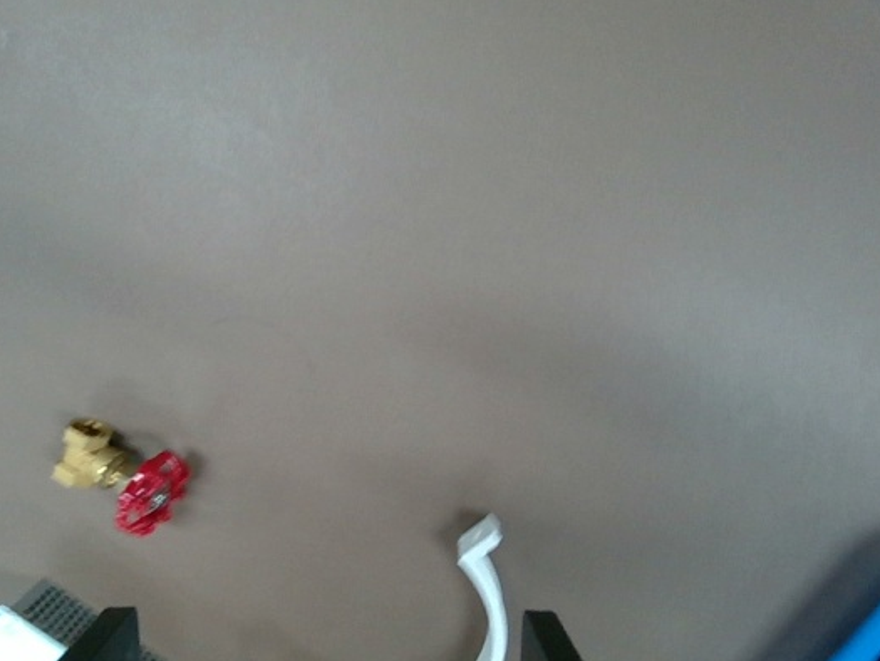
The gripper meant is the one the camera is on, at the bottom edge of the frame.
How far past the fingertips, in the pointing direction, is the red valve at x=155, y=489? approx. 18.8 cm
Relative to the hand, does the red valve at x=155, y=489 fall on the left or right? left
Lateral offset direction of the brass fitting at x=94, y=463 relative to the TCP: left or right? left
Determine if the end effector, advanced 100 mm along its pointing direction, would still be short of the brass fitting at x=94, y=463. yes
